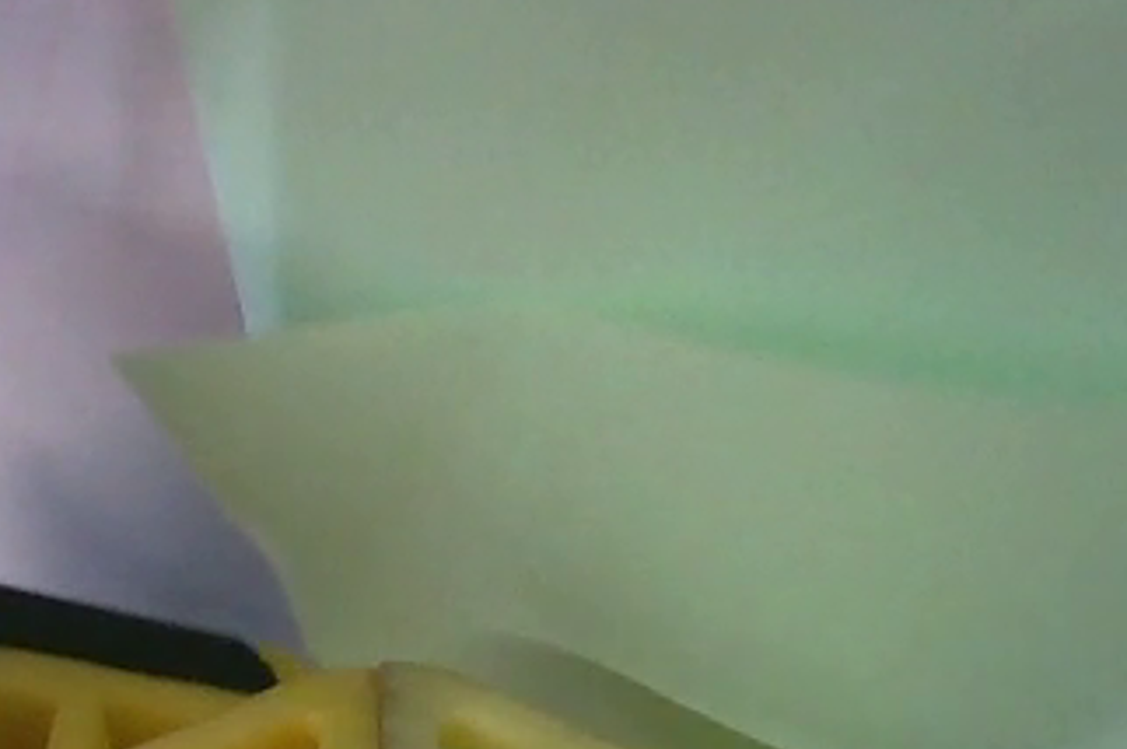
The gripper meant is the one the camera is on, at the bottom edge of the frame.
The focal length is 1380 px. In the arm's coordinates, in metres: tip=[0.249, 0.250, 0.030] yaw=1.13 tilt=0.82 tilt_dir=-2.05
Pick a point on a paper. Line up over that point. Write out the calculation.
Paper: pixel (957, 596)
Going straight down, the gripper lands at: (541, 632)
Error right in the image ≈ 0.029 m
Error up in the image ≈ 0.019 m
Image right, in the arm's axes = (cos(yaw), sin(yaw)) = (cos(1.13), sin(1.13)) = (0.427, 0.904)
Image up, in the arm's axes = (-sin(yaw), cos(yaw)) = (-0.904, 0.427)
Move = error right * image right + error up * image up = 0.029 * (0.427, 0.904) + 0.019 * (-0.904, 0.427) = (-0.005, 0.034) m
New position = tip + move = (0.249, 0.250) + (-0.005, 0.034) = (0.244, 0.284) m
Length of the move = sqrt((-0.005)^2 + 0.034^2) = 0.034 m
Lined up before the move (within 0.02 m)? 0.034 >= 0.02, so no
